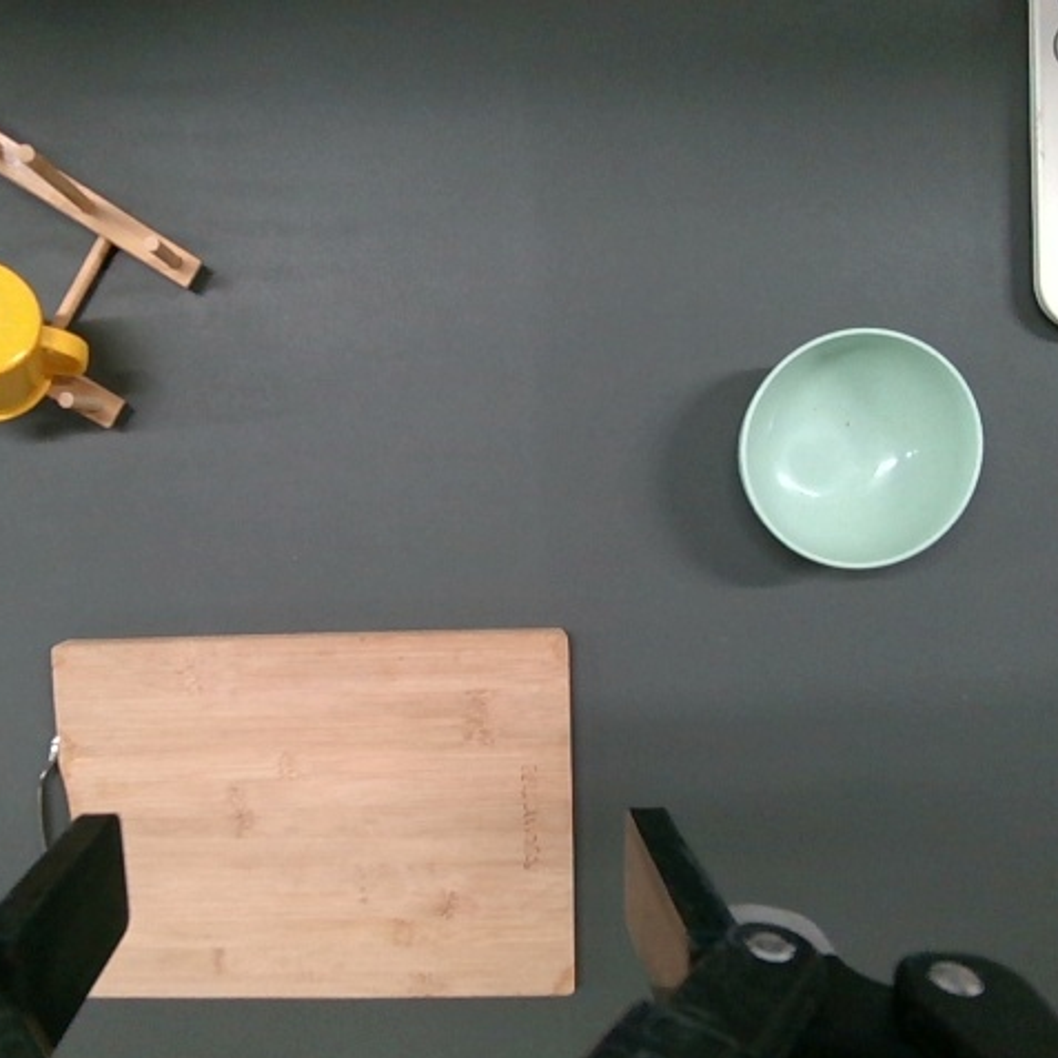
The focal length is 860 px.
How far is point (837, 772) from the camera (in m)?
0.547
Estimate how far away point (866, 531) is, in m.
0.511
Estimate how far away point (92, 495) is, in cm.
55.3
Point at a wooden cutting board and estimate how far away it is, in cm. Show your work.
Position in the image: (344, 808)
Opposite edges: (310, 634), (317, 996)
Size in the image = sqrt((317 - 310)**2 + (996 - 634)**2) = 362 px
Actual size ~ 23.9 cm
Depth = focal length * actual size / size in the image = 860 * 23.9 / 362 = 56.8 cm
